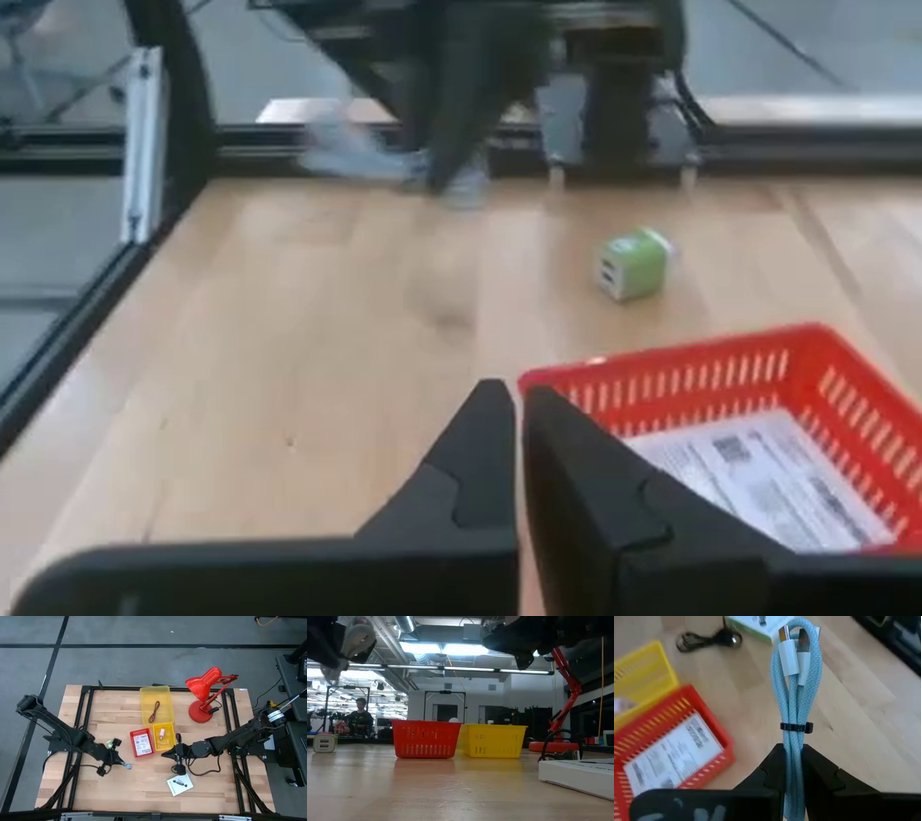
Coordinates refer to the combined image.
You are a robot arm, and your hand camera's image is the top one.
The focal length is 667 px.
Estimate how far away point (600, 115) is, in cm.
54.3
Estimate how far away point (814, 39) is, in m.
3.348
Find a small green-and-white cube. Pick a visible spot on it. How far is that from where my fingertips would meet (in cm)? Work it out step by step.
Where the fingertips would meet: at (530, 437), depth ≈ 10.9 cm
Small green-and-white cube: at (632, 263), depth ≈ 40.9 cm
Forward = object depth − fingertip depth = 40.9 − 10.9 = 30.0 cm
Right of the fingertips ≈ 9.2 cm
Down from the fingertips ≈ -5.6 cm
Total distance = √(forward² + right² + down²) = √(30.0² + 9.2² + (-5.6)²) = 31.9 cm
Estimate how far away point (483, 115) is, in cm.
29.3
